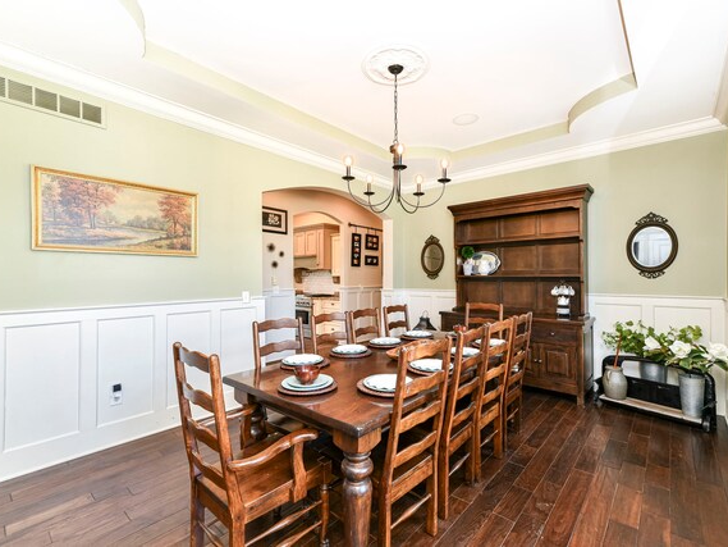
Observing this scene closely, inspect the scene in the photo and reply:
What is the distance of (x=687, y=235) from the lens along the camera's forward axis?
3.25m

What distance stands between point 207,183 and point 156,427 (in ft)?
6.93

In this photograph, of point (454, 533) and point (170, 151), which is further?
point (170, 151)

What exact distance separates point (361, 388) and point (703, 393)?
118 inches

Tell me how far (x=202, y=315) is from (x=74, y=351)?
3.02 ft

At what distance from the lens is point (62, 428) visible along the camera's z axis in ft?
8.28

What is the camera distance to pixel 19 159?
235 cm

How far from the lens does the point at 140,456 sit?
8.51 ft

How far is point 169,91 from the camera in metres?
2.81

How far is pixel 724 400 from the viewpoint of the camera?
3.05m

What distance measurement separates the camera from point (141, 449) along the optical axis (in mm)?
2703

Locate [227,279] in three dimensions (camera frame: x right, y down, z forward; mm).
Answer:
(-1306, 61, 3450)

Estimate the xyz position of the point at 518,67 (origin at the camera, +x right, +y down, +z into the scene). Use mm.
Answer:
(1158, -1538, 2646)

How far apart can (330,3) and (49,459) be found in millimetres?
3436

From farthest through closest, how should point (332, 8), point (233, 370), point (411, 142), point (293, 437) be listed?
point (411, 142) > point (233, 370) > point (332, 8) > point (293, 437)

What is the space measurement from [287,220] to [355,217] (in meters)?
1.59

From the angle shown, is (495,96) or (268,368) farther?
(495,96)

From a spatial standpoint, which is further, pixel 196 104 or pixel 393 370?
pixel 196 104

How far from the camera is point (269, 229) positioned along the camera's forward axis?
18.0ft

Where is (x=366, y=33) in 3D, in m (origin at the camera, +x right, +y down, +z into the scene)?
(0.02, -1.54, 2.31)

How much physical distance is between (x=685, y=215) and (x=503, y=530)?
129 inches

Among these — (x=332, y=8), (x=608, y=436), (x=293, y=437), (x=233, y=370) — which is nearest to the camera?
(x=293, y=437)

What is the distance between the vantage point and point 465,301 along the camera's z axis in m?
4.68
